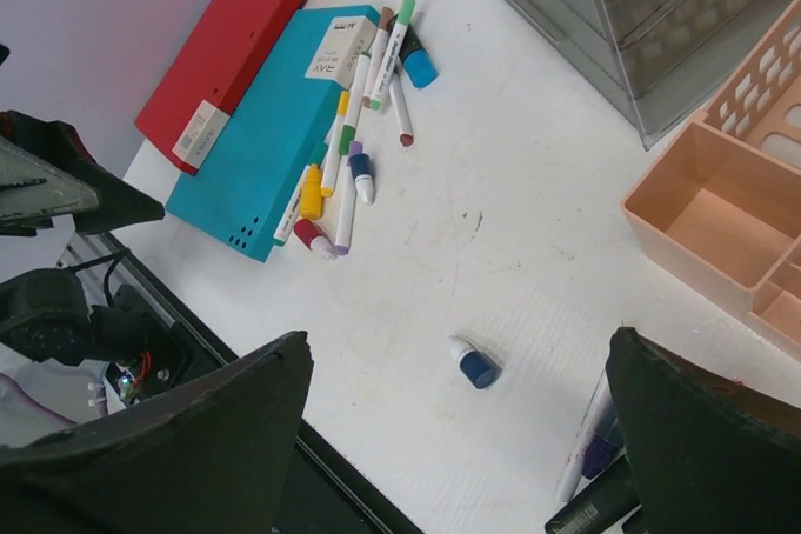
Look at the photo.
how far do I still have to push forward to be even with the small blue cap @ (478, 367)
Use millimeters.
109mm
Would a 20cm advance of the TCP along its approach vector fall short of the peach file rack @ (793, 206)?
nope
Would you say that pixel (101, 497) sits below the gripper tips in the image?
yep
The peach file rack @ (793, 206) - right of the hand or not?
yep
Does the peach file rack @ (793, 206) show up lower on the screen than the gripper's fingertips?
nope
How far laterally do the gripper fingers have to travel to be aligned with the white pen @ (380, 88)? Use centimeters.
left: 8.1cm
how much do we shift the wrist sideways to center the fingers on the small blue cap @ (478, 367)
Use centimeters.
right: 1.2cm
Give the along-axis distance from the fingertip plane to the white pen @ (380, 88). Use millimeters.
389mm
